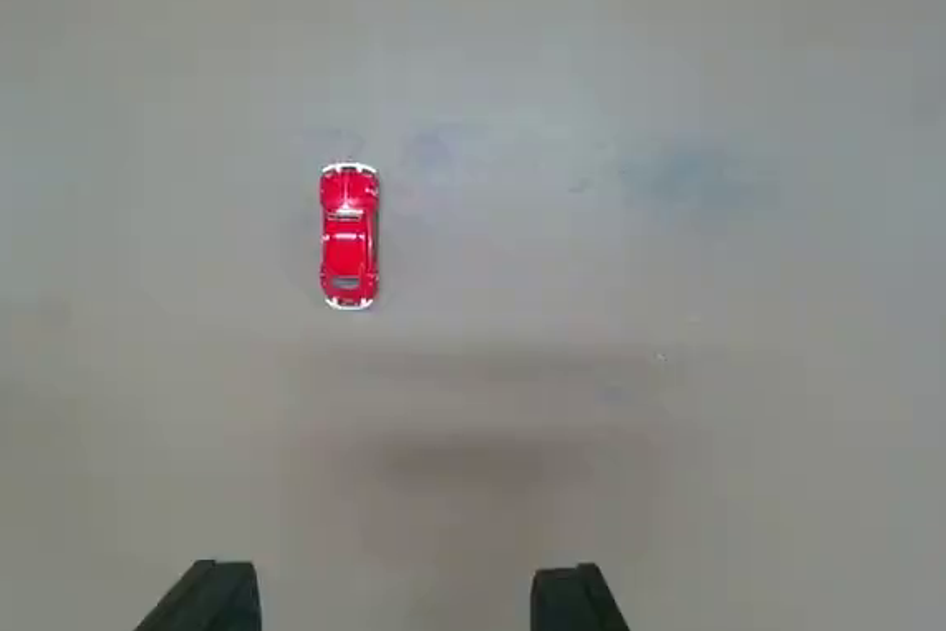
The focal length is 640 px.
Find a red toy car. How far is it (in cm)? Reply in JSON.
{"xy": [348, 189], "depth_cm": 49.9}
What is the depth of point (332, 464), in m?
0.57
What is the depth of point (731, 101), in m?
0.49
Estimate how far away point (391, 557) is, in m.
0.59
